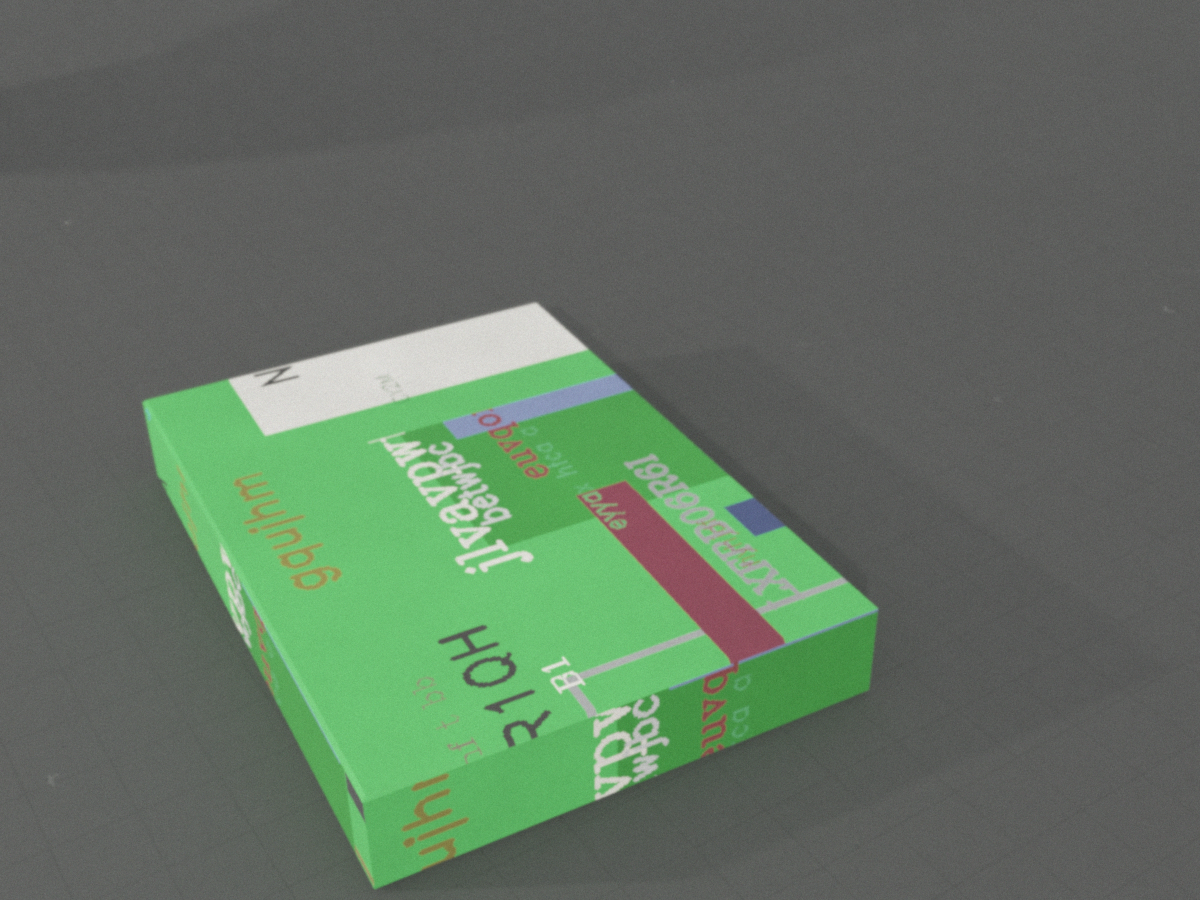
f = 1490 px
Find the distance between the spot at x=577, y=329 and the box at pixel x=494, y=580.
roughly 139 millimeters
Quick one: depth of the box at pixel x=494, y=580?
Estimated at 272 millimeters.
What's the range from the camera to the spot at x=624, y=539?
282 millimeters from the camera.
